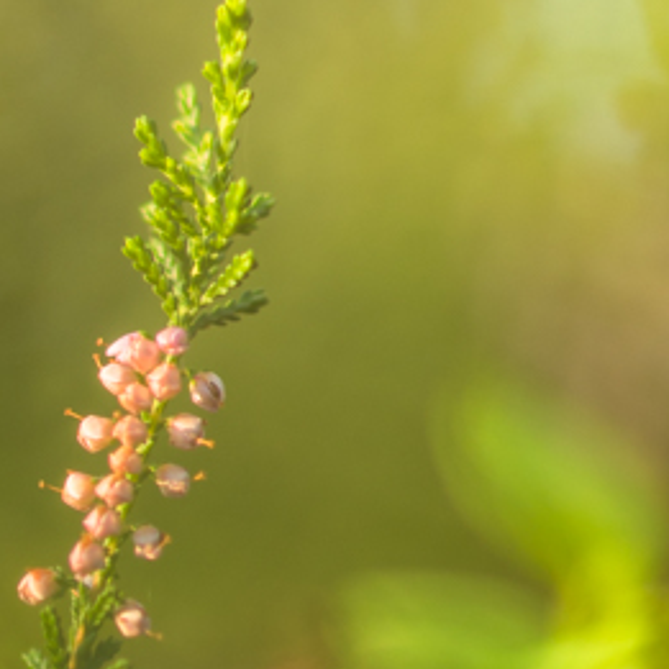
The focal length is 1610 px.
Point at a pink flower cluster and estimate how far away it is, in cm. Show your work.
Pixel: (129, 462)
Edges: (85, 588), (178, 324)
Size in pixels = √((178 - 85)² + (588 - 324)²) = 280 px
Physical size ≈ 2.7 cm
Depth = focal length × physical size / size in pixels = 1610 × 2.7 / 280 = 15.5 cm
